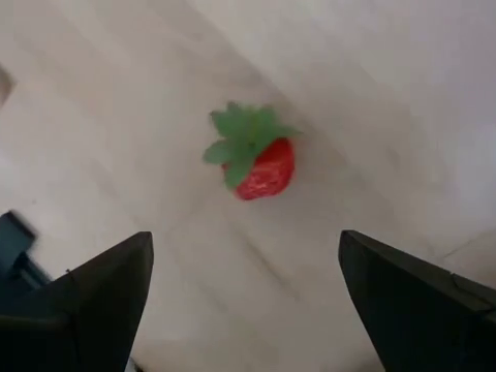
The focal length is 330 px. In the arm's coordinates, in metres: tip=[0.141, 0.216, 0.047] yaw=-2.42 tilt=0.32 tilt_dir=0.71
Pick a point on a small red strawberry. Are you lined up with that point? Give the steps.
Small red strawberry: pixel (254, 154)
Going straight down, the gripper lands at: (271, 189)
Offset right in the image ~ -0.004 m
Offset up in the image ~ 0.023 m
Image right, in the arm's axes = (cos(yaw), sin(yaw)) = (cos(-2.42), sin(-2.42)) = (-0.751, -0.661)
Image up, in the arm's axes = (-sin(yaw), cos(yaw)) = (0.661, -0.751)
Move = offset right * image right + offset up * image up = -0.004 * (-0.751, -0.661) + 0.023 * (0.661, -0.751) = (0.018, -0.015) m
Target = tip + move = (0.141, 0.216) + (0.018, -0.015) = (0.159, 0.201) m
Length of the move = sqrt(0.018**2 + (-0.015)**2) = 0.023 m
Lined up (within 0.02 m)? 0.023 >= 0.02, so no
